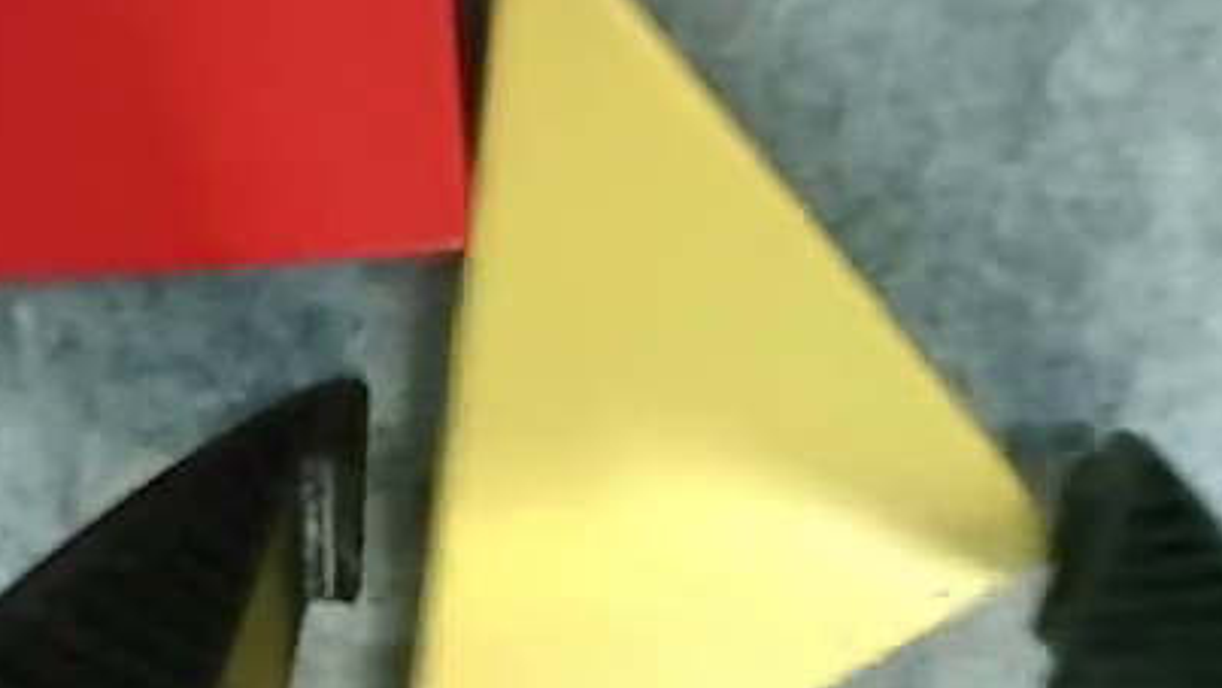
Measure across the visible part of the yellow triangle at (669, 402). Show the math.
True size: about 4.3 cm
Endpoints: (450, 377), (992, 441)
Apparent size = sqrt((992 - 450)^2 + (441 - 377)^2) = 546 px
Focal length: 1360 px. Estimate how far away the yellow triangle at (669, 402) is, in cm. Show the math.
Distance from the camera = focal length * true size / apparent size = 1360 * 4.3 / 546 = 10.7 cm
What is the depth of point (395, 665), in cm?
12.7
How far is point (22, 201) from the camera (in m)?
0.10
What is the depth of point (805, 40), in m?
0.10
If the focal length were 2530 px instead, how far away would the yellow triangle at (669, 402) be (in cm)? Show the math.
Distance from the camera = focal length * true size / apparent size = 2530 * 4.3 / 546 = 19.9 cm
